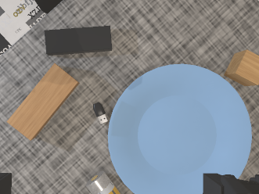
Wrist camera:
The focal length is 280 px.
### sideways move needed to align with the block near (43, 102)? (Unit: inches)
3.6in left.

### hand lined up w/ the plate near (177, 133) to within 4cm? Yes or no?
no

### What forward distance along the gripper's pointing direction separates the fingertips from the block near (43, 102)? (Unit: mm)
About 247mm along the axis.

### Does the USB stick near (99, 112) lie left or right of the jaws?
The answer is left.

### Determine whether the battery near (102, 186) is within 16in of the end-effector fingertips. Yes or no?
yes

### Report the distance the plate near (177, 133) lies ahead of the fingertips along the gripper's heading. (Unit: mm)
279mm forward.

